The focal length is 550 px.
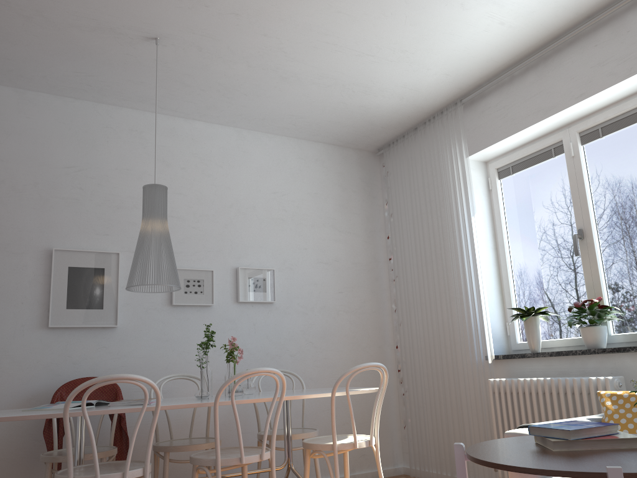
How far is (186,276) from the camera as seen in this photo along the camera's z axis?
409 centimetres

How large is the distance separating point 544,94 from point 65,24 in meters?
3.02

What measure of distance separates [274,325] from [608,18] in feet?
10.1

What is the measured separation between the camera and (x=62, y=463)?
137 inches

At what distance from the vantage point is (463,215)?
417 cm

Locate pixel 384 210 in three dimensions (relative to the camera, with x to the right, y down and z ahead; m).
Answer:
(0.62, -0.36, 5.18)

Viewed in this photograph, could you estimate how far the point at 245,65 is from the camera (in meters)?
3.68

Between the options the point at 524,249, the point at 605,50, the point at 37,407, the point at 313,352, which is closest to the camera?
the point at 37,407

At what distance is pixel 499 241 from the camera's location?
4224 mm

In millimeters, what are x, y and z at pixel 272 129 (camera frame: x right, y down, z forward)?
(-393, -1012, 4673)

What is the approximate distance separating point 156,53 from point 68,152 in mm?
1016

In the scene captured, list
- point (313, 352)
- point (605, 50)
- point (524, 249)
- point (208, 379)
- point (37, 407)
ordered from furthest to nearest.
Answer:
point (313, 352)
point (524, 249)
point (605, 50)
point (208, 379)
point (37, 407)

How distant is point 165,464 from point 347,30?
2.77 meters

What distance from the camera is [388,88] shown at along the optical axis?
161 inches

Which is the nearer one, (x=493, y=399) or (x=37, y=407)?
(x=37, y=407)

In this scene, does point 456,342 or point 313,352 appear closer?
point 456,342

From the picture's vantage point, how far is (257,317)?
4.34 metres

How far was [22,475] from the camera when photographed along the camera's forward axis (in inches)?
132

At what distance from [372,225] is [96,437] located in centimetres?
289

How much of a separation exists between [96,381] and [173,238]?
2000 millimetres

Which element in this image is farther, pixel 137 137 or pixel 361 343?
pixel 361 343

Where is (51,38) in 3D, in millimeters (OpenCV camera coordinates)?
(-1595, -1256, 3294)

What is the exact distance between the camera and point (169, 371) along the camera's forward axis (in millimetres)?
3927
